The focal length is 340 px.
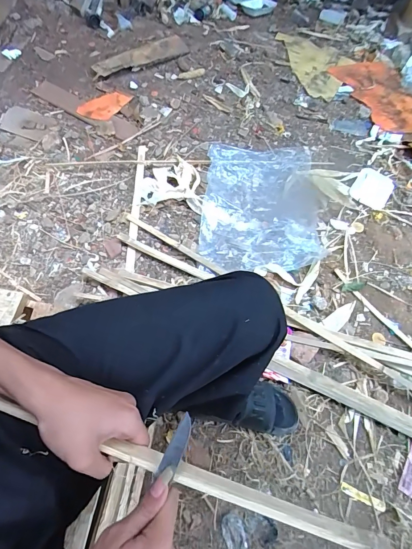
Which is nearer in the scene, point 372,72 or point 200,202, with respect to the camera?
point 200,202

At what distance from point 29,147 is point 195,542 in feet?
4.113

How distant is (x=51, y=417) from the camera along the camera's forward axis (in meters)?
0.302

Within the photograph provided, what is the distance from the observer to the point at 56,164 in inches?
44.53

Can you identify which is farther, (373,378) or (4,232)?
(4,232)

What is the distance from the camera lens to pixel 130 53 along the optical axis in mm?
1383

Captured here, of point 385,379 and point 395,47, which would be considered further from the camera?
point 395,47

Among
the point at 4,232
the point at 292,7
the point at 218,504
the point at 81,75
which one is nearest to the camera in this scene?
the point at 218,504

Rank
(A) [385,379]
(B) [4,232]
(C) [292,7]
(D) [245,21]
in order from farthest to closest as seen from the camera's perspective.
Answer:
(C) [292,7], (D) [245,21], (B) [4,232], (A) [385,379]

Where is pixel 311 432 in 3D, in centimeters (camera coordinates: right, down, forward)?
(23.8, 35.7, 75.6)

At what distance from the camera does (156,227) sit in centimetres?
103.0

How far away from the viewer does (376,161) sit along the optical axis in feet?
3.935

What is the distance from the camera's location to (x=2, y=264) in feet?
3.077

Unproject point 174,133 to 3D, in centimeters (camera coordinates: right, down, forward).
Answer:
(-11.6, -52.3, 124.4)

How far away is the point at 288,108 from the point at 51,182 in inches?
37.28

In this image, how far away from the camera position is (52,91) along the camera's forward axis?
1.305m

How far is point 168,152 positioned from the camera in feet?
3.964

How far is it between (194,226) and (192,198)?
0.284 feet

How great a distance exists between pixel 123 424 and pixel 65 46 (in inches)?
67.19

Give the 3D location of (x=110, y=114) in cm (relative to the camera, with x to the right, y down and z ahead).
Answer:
(-36.1, -60.6, 127.4)

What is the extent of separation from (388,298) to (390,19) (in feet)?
4.728

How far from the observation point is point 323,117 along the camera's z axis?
1322 millimetres

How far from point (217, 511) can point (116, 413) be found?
0.507 m
